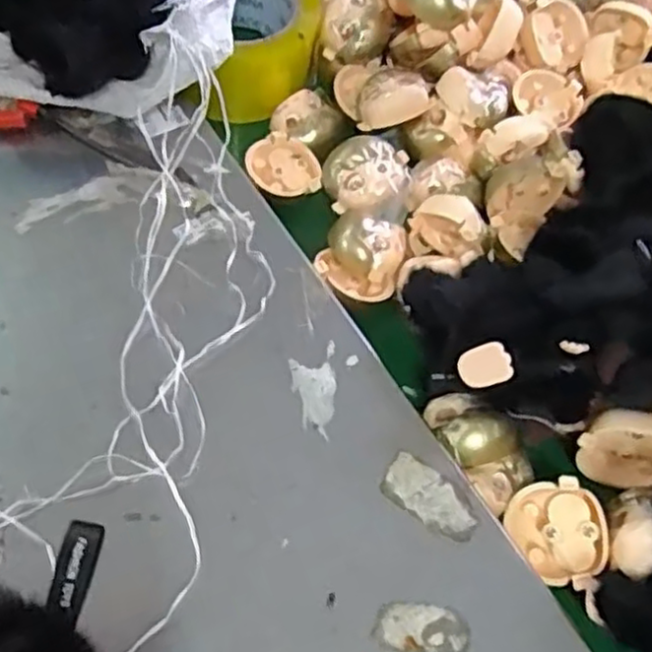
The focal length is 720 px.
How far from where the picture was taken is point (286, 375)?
1.238 ft

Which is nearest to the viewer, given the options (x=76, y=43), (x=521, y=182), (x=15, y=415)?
(x=15, y=415)

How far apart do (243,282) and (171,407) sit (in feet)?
0.269

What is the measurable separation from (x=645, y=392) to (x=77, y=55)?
13.63 inches

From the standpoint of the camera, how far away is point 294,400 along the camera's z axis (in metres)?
0.372

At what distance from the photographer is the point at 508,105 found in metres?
0.487

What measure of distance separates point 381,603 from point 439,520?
5.0cm

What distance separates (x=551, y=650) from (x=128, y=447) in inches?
8.45

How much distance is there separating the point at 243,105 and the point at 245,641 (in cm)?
34.1

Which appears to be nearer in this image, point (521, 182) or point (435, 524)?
point (435, 524)

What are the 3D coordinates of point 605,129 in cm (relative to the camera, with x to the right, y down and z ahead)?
(16.3, -11.5, 44.5)

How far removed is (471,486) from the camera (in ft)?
1.194

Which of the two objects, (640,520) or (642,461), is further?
(642,461)

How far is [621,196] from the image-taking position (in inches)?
17.00

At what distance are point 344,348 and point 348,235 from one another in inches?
3.25

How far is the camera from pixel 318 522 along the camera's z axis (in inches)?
13.50

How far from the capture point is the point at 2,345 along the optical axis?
1.191ft

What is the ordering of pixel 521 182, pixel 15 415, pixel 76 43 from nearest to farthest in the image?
pixel 15 415, pixel 76 43, pixel 521 182

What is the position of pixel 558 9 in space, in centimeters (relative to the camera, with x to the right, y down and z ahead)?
(16.2, -22.3, 53.2)

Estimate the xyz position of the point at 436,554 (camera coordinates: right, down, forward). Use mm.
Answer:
(51, 108, 342)

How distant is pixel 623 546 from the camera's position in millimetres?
347

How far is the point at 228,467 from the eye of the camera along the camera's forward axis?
1.153 ft
